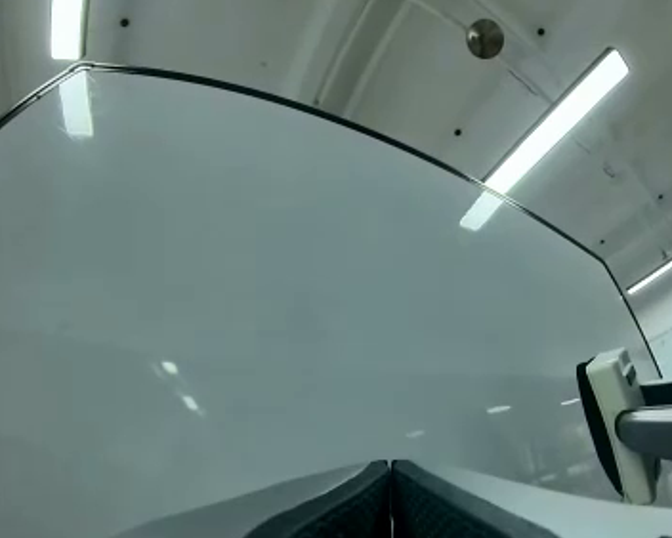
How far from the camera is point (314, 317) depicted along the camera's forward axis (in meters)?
0.215

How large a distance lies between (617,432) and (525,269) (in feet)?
1.061

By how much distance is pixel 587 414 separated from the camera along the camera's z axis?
136 millimetres

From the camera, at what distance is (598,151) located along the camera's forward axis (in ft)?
7.447

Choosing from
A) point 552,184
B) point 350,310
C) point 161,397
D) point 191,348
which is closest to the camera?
point 161,397

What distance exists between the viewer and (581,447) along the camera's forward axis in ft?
0.714

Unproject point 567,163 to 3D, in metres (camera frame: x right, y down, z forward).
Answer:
(2.352, -1.235, 2.442)

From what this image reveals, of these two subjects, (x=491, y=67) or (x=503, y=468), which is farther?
(x=491, y=67)

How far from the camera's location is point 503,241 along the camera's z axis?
1.360 feet

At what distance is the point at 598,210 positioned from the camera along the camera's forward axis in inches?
111.45

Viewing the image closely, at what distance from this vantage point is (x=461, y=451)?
18.0cm

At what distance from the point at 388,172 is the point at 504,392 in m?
0.315

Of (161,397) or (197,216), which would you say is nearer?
(161,397)

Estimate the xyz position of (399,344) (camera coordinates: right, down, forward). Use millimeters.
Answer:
(52, 61, 226)

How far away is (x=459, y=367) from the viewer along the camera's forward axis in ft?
0.756

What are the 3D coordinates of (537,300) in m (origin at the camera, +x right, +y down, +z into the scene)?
(0.290, 0.036, 0.355)

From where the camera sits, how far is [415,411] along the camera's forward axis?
0.191m

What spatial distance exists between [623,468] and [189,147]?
18.13 inches

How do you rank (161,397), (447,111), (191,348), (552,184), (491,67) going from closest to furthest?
(161,397)
(191,348)
(491,67)
(447,111)
(552,184)

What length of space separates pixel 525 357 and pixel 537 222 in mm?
418

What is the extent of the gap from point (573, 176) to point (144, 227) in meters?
3.737

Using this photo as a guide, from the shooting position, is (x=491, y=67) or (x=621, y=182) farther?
(x=621, y=182)

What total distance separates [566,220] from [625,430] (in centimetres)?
404.6
